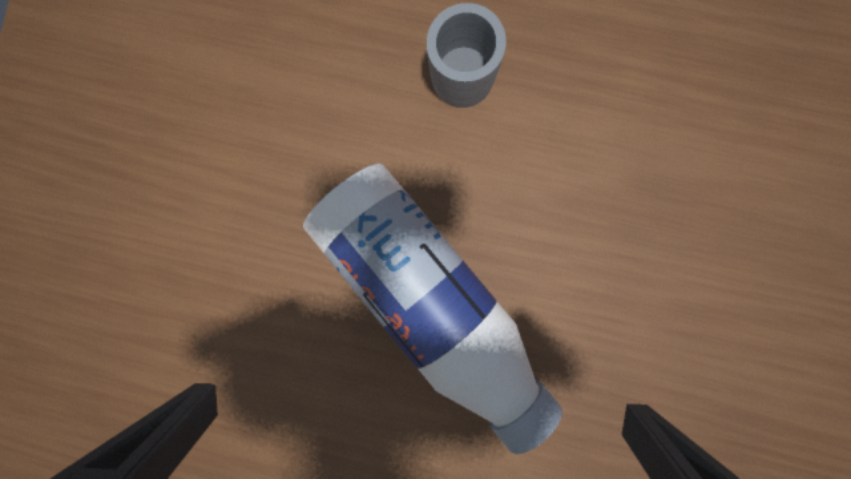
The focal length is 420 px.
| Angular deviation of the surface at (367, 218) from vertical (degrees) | 80 |
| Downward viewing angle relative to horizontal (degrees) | 87 |
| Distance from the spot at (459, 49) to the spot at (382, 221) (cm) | 10 |
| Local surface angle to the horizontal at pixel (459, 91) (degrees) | 89 |
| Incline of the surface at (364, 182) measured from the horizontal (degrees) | 33 |
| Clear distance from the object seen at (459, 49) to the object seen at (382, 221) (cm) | 4 |
